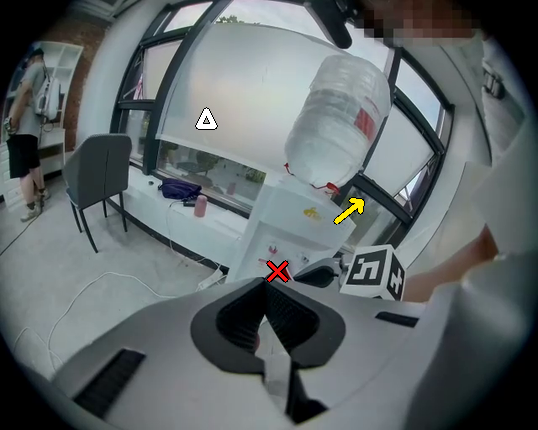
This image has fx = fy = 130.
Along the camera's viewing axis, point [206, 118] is 80 cm out.
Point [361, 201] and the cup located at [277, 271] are 119 cm apart.
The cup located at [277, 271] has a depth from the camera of 28 cm.
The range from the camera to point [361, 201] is 106 cm.
